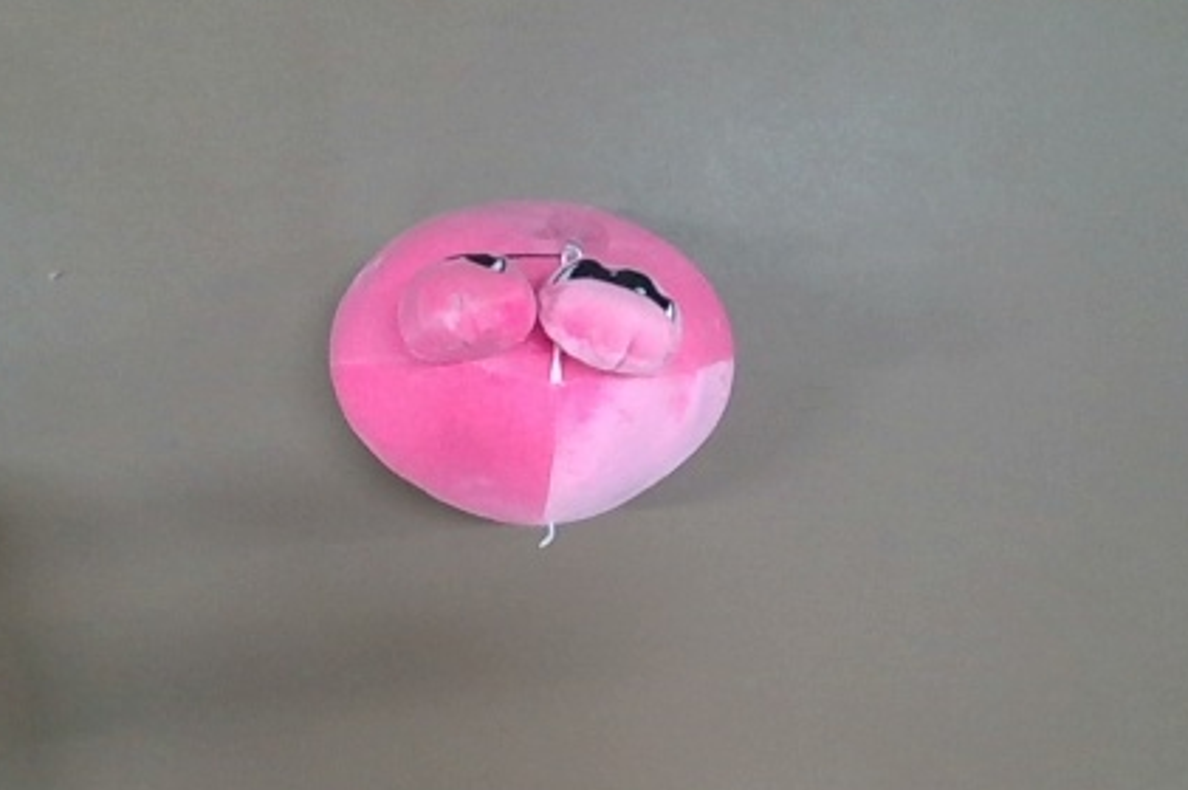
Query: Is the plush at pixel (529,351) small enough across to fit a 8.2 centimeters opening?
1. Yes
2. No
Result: 2. No
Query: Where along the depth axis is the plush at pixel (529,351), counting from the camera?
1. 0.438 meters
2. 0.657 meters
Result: 1. 0.438 meters
